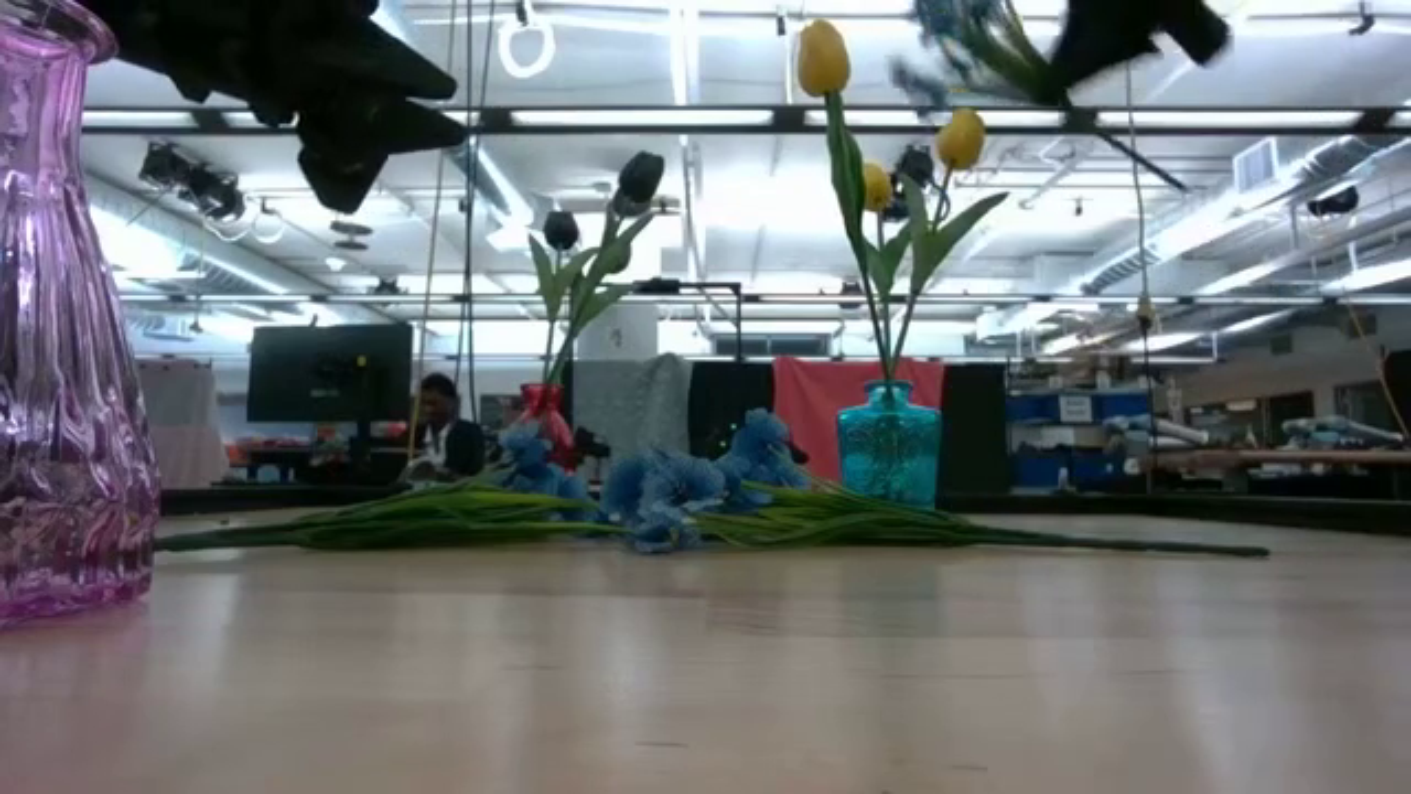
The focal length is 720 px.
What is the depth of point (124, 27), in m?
0.35
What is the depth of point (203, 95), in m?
0.38
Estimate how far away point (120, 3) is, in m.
0.35
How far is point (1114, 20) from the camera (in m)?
0.46
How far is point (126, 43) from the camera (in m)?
0.36
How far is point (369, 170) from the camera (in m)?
0.46
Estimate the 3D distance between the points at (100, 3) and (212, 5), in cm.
9.2
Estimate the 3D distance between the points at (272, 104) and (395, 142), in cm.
6.3
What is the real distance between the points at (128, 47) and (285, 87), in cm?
7.5
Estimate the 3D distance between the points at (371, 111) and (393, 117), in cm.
1.4
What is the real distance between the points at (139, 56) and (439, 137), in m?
0.15
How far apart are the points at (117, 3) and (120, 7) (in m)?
0.002
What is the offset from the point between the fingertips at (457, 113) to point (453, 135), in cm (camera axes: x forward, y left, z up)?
1.3, 0.7, -0.7
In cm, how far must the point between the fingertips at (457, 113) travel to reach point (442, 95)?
1.8
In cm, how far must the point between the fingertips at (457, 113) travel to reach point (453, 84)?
1.9
